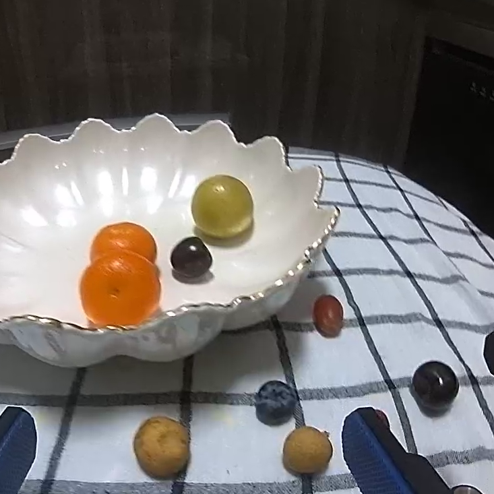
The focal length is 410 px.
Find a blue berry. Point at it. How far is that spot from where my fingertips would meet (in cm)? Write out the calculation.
Where the fingertips would meet: pixel (186, 407), depth ≈ 13.1 cm
Blue berry: pixel (276, 402), depth ≈ 19.7 cm
Ahead = object depth - fingertip depth = 19.7 - 13.1 = 6.6 cm
Right of the fingertips ≈ 4.4 cm
Down from the fingertips ≈ 1.6 cm
Distance = √(ahead² + right² + down²) = √(6.6² + 4.4² + 1.6²) = 8.1 cm
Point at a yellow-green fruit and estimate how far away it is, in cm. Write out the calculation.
Location: (222, 207)
Edges: (191, 211), (253, 209)
Size in pixels = √((253 - 191)² + (211 - 209)²) = 62 px
True size ≈ 4.6 cm
Distance = focal length · true size / size in pixels = 410 · 4.6 / 62 = 30.4 cm
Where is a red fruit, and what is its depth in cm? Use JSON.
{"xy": [327, 315], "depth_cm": 24.5}
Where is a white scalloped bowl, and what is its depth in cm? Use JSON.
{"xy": [127, 342], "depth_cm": 17.6}
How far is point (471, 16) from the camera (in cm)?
46.3
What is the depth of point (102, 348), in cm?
17.8
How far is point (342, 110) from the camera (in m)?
0.76
